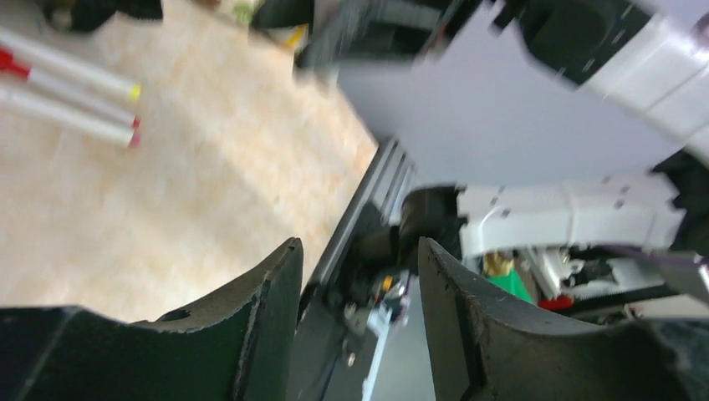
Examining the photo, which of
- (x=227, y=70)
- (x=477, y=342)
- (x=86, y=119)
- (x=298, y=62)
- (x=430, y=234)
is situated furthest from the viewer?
(x=227, y=70)

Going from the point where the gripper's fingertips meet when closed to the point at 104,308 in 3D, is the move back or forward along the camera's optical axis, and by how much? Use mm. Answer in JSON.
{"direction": "forward", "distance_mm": 86}

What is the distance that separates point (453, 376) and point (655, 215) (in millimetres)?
341

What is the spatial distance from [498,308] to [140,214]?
0.919 feet

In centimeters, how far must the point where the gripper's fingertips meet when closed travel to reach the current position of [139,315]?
19.4

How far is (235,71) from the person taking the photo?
0.417 m

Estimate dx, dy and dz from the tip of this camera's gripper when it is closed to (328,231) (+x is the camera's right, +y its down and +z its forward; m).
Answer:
(-0.039, 0.020, 0.302)

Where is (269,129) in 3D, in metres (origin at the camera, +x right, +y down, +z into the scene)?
(-0.108, -0.085, 0.429)

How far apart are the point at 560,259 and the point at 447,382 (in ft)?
4.563

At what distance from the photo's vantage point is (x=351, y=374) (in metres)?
0.387

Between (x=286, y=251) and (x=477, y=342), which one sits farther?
(x=286, y=251)

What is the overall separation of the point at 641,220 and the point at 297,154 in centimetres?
37.0

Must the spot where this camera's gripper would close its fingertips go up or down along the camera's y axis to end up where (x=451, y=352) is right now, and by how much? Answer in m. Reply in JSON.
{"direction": "down", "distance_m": 0.019}

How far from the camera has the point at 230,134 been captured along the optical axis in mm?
378

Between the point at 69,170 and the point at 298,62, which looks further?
the point at 69,170

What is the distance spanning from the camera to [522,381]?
0.055 meters

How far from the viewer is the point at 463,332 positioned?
0.261ft

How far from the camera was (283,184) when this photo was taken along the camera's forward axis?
1.368 feet

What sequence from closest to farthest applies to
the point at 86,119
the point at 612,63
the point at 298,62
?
the point at 298,62 → the point at 612,63 → the point at 86,119

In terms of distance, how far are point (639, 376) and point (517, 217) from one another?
352 millimetres

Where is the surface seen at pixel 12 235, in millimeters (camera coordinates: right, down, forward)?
(-207, 21, 212)

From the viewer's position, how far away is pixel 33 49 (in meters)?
0.246

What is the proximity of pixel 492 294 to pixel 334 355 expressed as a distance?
0.330 meters

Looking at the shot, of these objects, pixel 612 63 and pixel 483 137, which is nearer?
pixel 612 63

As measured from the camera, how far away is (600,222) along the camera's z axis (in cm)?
34.4

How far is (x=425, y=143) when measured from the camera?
69.6 cm

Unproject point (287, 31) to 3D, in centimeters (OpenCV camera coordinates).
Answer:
(-2.7, -6.2, 13.2)
